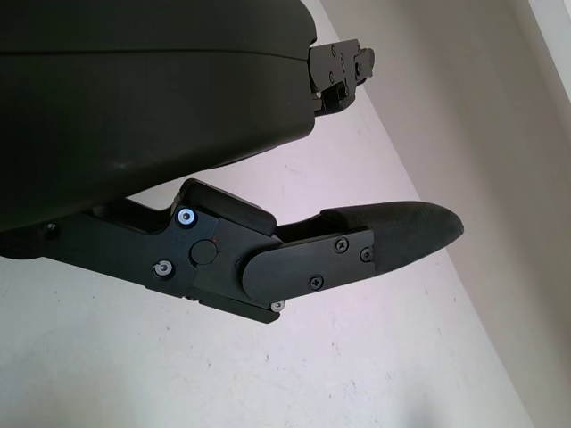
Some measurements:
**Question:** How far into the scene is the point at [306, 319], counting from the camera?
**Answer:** The distance from the camera to the point at [306, 319] is 239 mm.

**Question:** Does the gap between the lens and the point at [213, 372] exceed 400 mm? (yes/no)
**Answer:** No

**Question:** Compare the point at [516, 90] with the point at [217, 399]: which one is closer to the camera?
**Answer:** Between the point at [516, 90] and the point at [217, 399], the one more in the foreground is the point at [217, 399].

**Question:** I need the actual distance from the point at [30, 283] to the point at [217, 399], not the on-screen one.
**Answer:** The actual distance between the point at [30, 283] and the point at [217, 399] is close to 98 mm.

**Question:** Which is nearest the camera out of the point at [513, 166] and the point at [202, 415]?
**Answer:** Of the point at [513, 166] and the point at [202, 415], the camera is closer to the point at [202, 415].

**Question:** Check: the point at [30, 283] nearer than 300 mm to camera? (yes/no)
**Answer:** Yes

